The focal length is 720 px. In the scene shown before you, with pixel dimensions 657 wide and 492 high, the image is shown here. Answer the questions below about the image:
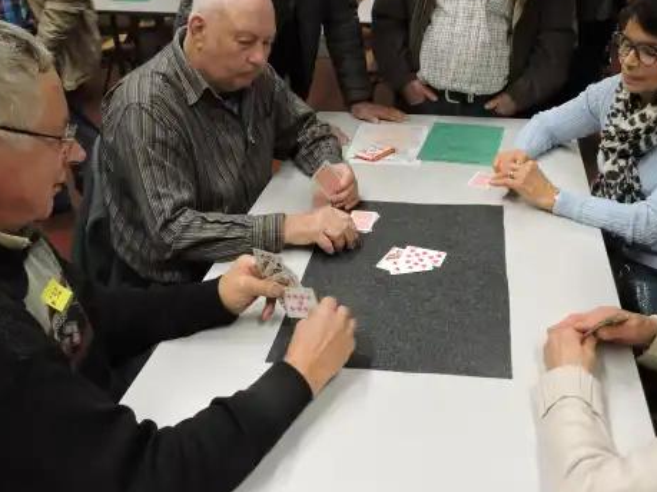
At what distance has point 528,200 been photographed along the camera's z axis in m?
1.81

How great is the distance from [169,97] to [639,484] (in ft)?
4.17

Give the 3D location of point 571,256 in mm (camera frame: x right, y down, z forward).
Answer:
(549, 24, 1584)

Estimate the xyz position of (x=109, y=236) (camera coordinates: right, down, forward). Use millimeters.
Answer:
(-526, -23, 1779)

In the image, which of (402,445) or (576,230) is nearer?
(402,445)

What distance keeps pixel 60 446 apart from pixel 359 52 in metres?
2.04

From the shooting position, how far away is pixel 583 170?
2.05 m

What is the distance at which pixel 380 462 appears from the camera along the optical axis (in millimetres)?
1065

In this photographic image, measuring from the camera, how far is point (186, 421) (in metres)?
1.04

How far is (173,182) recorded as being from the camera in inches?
65.0

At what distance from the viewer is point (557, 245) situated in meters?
1.63

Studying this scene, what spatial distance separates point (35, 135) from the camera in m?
0.99

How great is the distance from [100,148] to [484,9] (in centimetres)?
136

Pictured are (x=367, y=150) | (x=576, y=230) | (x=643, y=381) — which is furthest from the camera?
(x=367, y=150)

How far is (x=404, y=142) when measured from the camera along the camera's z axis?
2.25 m

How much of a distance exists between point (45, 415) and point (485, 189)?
1.33 metres

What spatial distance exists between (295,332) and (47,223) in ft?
8.53

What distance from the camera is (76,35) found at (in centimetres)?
328

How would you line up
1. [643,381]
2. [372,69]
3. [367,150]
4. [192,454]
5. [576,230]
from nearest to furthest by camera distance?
[192,454] → [643,381] → [576,230] → [367,150] → [372,69]

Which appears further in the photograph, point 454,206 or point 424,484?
point 454,206

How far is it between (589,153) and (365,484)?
246cm

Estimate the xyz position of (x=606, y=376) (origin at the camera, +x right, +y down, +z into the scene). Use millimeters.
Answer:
(482, 228, 1219)

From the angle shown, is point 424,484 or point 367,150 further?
point 367,150
